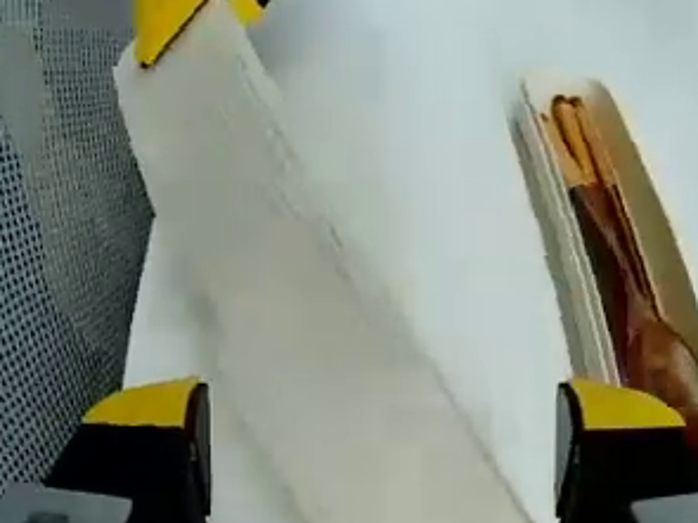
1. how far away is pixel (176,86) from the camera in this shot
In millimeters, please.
156 millimeters from the camera.
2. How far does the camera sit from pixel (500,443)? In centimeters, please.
Pixel (500,443) sits about 16.9 centimeters away.
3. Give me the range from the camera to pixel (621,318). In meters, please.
Maybe 0.178 meters.
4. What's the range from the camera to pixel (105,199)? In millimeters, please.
Roughly 210 millimeters from the viewpoint.
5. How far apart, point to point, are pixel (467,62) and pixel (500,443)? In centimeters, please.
Best guess: 21.6 centimeters.
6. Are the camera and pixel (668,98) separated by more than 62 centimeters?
No.
